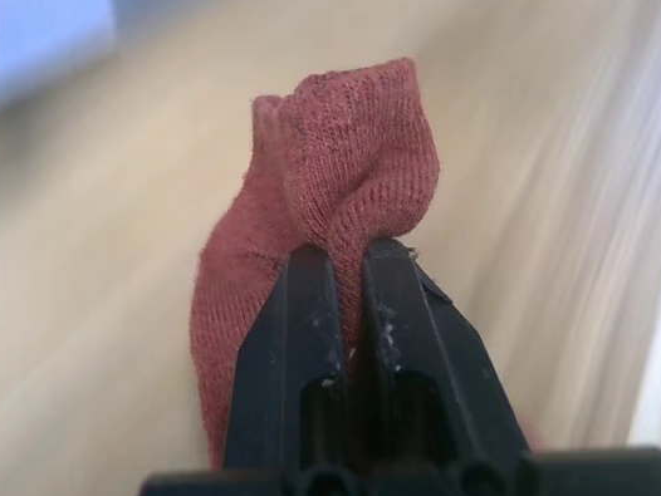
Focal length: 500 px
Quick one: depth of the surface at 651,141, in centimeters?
21.7 cm.
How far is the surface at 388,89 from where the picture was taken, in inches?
3.8 in.
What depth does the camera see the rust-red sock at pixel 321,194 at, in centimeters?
9.5 cm.
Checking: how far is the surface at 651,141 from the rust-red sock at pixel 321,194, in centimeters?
19.1 cm.
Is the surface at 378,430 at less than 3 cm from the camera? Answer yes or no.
No.
